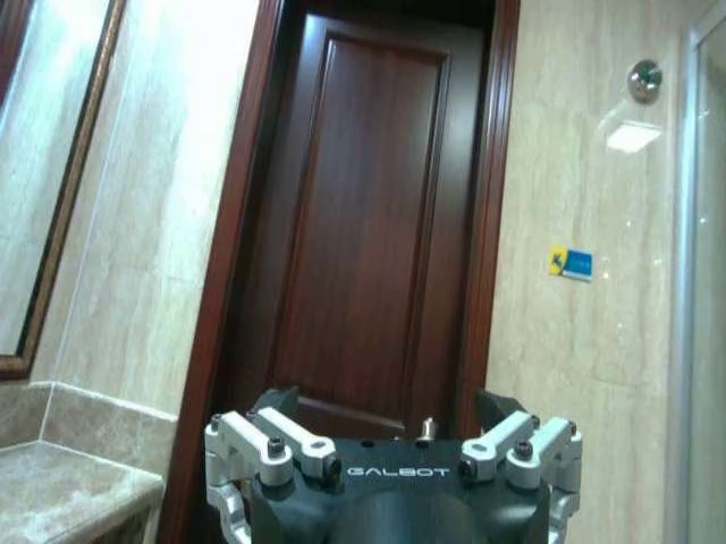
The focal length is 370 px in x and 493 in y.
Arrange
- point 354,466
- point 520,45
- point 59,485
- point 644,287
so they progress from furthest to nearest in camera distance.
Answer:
point 520,45
point 644,287
point 59,485
point 354,466

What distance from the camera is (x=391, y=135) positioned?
1.10m

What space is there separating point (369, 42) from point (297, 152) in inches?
13.76

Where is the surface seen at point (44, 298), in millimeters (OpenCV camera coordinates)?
(-762, 41, 876)

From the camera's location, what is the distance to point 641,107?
98.3 cm

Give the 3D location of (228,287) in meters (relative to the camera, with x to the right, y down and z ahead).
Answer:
(-0.354, 0.022, 0.956)

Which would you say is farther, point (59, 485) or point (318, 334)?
point (318, 334)

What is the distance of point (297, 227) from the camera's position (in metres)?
1.07

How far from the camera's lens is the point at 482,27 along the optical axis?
3.724 ft

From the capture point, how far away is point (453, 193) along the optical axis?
1.06 meters

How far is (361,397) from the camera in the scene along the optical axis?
99.5 centimetres

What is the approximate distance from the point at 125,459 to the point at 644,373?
1265 mm

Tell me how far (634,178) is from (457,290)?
50.5 cm

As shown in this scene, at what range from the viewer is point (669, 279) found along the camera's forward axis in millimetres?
908

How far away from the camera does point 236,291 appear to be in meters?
0.99

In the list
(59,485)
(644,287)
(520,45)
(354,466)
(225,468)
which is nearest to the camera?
(354,466)

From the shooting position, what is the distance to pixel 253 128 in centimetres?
100.7

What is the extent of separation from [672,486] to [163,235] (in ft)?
4.38

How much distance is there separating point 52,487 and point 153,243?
1.534 feet

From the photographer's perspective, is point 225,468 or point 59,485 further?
point 59,485

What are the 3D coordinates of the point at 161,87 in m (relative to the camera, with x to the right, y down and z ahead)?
(-0.590, -0.410, 1.067)

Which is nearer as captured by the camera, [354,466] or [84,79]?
[354,466]

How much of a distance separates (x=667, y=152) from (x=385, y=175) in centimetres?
75.1
